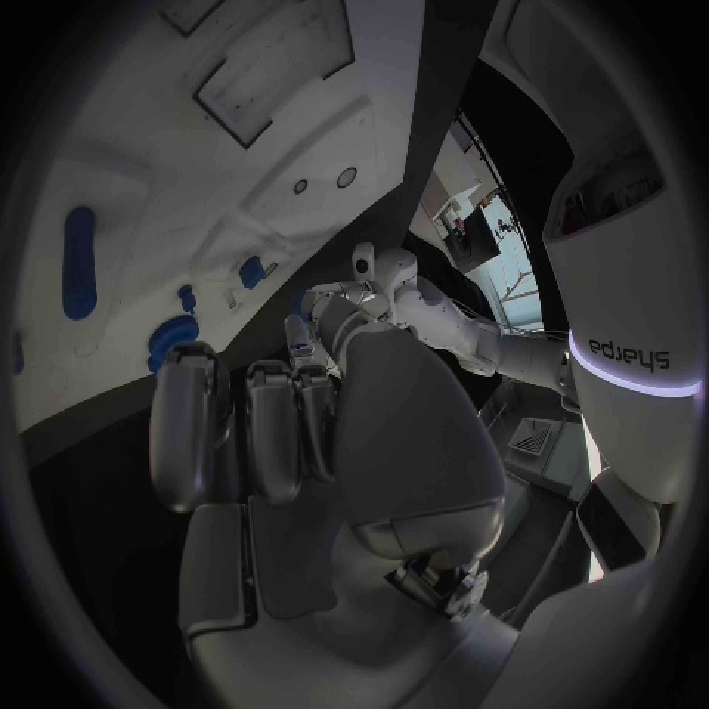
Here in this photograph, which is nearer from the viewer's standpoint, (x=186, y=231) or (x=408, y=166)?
(x=186, y=231)

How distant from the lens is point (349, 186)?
0.594 feet

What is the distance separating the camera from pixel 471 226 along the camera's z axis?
133.0 cm

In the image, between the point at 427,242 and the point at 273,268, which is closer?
the point at 273,268

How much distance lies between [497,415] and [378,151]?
5186 millimetres

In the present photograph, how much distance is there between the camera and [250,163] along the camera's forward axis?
0.096m

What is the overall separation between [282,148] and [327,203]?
0.086 meters

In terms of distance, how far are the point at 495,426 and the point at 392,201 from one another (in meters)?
4.969

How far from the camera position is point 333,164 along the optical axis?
0.455 feet

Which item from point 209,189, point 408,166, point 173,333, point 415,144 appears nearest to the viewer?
point 209,189

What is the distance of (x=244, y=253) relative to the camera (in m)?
0.164

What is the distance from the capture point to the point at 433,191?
1.268 metres

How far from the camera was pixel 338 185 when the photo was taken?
0.169 meters

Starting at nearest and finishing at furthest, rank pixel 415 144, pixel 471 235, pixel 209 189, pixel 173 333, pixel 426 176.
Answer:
pixel 209 189 → pixel 173 333 → pixel 415 144 → pixel 426 176 → pixel 471 235

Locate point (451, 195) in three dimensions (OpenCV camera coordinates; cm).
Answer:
(75.5, -93.9, 117.6)

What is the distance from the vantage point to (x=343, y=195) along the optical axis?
0.191 meters

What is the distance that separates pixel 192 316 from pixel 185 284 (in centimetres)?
5.5

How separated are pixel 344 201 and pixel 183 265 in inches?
6.89

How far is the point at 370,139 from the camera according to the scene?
0.134 m

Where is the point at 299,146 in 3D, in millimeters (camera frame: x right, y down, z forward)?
(-36, -118, 108)

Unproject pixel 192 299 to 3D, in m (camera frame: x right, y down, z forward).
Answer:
(-0.143, -0.040, 0.144)

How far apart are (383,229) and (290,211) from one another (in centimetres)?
27.8

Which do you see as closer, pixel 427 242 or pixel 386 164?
pixel 386 164
